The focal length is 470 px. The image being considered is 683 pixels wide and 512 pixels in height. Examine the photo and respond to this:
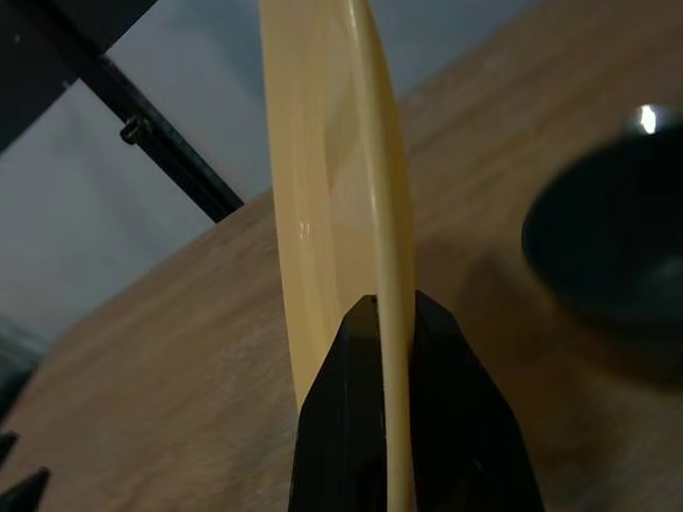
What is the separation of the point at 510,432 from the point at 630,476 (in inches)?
4.90

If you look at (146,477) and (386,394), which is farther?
(146,477)

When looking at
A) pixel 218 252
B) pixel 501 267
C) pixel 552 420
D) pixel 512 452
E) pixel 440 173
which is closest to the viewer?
pixel 512 452

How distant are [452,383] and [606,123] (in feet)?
0.956

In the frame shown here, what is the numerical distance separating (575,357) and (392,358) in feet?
0.528

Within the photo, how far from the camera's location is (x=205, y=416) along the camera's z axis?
34.8 cm

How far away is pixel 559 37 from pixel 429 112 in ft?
0.431

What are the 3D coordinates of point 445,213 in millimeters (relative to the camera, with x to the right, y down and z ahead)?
(74, -31, 336)

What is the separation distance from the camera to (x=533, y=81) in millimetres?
397

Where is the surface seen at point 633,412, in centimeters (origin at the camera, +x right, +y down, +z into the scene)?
(10.4, 5.6, 17.0)

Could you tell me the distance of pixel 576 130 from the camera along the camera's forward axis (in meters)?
0.311

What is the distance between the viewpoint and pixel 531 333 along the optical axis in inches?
8.62

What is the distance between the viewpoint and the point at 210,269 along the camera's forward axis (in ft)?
1.794

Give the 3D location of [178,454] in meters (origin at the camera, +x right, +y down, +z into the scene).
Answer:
(-0.116, 0.141, 0.335)

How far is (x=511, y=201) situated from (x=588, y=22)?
9.00 inches

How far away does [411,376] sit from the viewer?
75mm

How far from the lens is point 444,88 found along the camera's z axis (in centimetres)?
49.6

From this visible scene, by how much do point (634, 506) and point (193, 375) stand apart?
33.8 centimetres

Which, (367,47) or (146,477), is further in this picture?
(146,477)

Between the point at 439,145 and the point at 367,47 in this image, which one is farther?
the point at 439,145

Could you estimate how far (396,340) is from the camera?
0.231ft

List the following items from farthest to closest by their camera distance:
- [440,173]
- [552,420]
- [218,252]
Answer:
[218,252]
[440,173]
[552,420]

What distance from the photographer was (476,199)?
327mm
